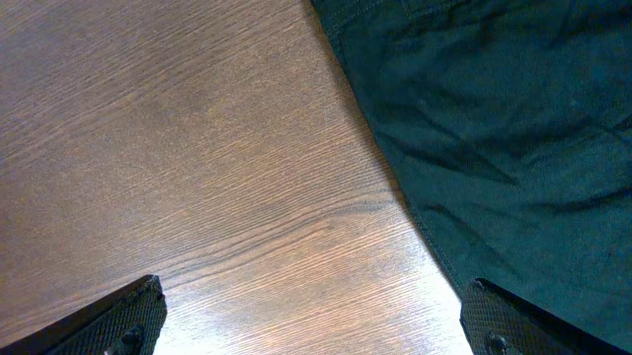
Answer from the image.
**Question:** I need the offset from my fingertips to the black garment located at (490,79) along my own left/right, up/down and forward/back axes.
[A] left: 0.135m, then down: 0.037m, then forward: 0.183m
[B] right: 0.135m, then down: 0.037m, then forward: 0.183m
[C] left: 0.135m, then up: 0.037m, then forward: 0.183m
[D] right: 0.135m, then up: 0.037m, then forward: 0.183m
**Answer:** [D]

